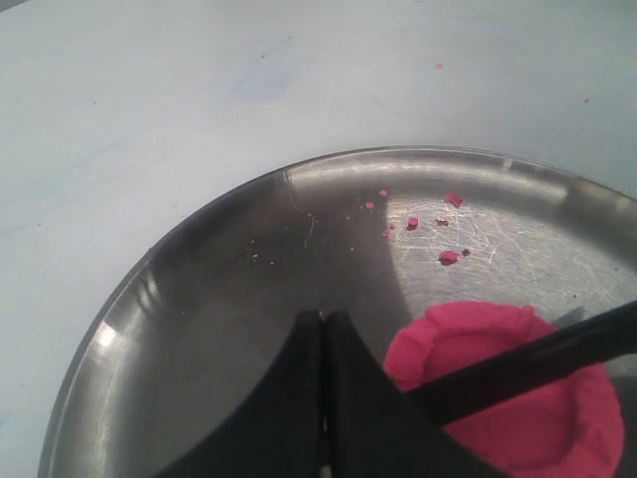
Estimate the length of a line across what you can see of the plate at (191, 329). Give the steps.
Physical size ≈ 24.0 cm
Edge pixels: (66, 375), (597, 184)
Size in pixels = √((597 - 66)² + (375 - 184)²) = 564 px
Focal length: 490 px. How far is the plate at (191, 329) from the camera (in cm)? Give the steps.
Depth = focal length · physical size / size in pixels = 490 · 24.0 / 564 = 20.9 cm
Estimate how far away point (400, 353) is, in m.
0.147
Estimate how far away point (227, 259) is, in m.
0.224
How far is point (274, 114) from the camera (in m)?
0.328
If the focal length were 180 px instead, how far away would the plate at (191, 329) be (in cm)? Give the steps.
Depth = focal length · physical size / size in pixels = 180 · 24.0 / 564 = 7.7 cm
